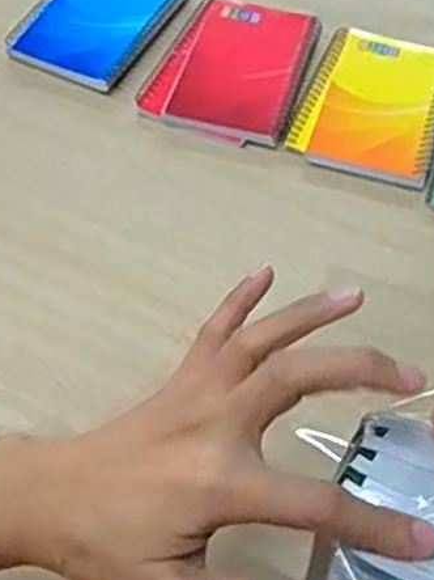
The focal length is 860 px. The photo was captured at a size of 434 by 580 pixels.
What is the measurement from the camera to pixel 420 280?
0.535m

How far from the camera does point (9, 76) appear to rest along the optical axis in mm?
642

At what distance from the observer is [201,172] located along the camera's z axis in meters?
0.592

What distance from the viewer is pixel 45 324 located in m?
0.534

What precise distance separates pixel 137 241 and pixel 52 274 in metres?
0.058

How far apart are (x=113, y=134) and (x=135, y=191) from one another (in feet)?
0.170

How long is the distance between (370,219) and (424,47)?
0.168m

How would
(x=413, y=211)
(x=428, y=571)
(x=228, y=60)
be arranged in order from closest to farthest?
1. (x=428, y=571)
2. (x=413, y=211)
3. (x=228, y=60)

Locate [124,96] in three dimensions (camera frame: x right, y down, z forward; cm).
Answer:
(-6.6, -13.9, 62.5)

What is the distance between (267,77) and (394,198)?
0.132m

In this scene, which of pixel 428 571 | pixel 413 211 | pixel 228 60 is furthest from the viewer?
pixel 228 60

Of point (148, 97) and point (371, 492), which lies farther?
point (148, 97)

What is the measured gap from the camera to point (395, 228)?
557mm

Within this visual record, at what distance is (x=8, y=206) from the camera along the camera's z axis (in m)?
0.580

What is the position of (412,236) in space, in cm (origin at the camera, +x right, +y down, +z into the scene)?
(12.8, -3.5, 55.3)

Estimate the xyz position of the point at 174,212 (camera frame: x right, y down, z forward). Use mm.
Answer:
(-28, -52, 578)

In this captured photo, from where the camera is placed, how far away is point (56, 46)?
25.29 inches

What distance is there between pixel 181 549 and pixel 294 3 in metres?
0.501

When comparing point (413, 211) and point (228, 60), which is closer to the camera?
point (413, 211)

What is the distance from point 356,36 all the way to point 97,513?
0.450 metres

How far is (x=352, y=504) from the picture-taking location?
299 millimetres

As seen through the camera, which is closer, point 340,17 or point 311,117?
point 311,117

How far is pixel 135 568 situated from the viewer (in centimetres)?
30.8
